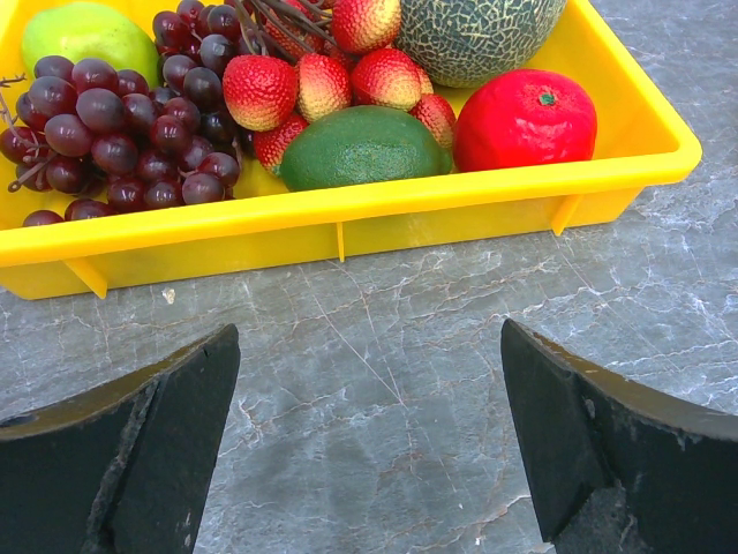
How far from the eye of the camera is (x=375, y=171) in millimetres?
220

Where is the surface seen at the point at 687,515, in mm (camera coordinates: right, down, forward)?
(43, 33, 62)

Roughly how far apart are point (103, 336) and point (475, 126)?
222 mm

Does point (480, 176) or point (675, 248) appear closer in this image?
point (480, 176)

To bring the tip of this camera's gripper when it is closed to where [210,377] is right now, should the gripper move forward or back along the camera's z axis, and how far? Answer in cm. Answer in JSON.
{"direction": "back", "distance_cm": 2.6}

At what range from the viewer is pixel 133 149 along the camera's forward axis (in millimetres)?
234

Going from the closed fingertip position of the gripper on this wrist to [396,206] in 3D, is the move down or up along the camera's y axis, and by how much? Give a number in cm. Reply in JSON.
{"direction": "up", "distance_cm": 5.2}

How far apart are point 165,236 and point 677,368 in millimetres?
256

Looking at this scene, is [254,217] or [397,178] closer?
[254,217]

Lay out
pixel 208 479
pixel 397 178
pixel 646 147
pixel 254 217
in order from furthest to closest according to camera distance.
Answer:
1. pixel 646 147
2. pixel 397 178
3. pixel 254 217
4. pixel 208 479

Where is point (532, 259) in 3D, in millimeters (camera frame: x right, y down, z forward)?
(90, -11, 261)

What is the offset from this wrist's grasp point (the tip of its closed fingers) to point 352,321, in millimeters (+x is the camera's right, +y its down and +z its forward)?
(-10, 3, 89)

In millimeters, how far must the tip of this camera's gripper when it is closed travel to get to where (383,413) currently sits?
78

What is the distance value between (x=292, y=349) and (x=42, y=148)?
168 mm

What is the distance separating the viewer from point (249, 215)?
197mm

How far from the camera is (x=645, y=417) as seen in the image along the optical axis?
0.074 metres

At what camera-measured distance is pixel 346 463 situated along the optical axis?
201mm

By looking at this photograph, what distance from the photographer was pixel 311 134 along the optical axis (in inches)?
9.15

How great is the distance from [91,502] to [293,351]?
0.155 m

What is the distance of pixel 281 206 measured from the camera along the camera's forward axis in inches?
7.83

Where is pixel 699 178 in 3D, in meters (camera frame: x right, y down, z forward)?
(0.217, -0.067, 0.300)

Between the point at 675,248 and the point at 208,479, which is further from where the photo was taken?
the point at 675,248

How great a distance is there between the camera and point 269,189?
279 mm

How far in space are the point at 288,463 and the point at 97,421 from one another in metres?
0.139

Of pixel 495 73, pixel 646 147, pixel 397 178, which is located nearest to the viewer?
pixel 397 178

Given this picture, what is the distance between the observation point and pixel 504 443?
0.679ft

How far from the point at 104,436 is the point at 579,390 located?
0.090 metres
